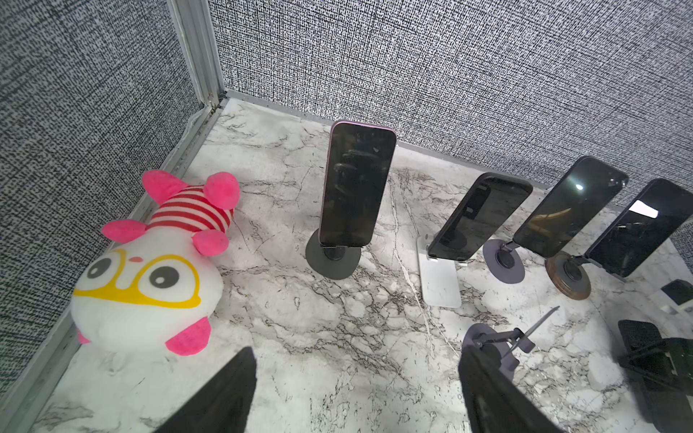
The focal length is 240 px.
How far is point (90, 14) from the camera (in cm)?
26.9
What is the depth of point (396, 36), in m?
0.42
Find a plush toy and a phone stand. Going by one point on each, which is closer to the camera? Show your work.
Plush toy: at (148, 291), depth ≈ 22.0 cm
Phone stand: at (333, 262), depth ≈ 36.6 cm
Depths: 22.0 < 36.6
Closer to the camera: plush toy
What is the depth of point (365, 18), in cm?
40.4
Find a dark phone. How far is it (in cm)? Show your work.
Pixel: (593, 182)
Opposite edges: (551, 189), (586, 223)
Apparent size = √((586 - 551)² + (223 - 189)²) = 49 px
Actual size ≈ 7.3 cm
Distance from the camera = focal length · actual size / apparent size = 240 · 7.3 / 49 = 35.8 cm
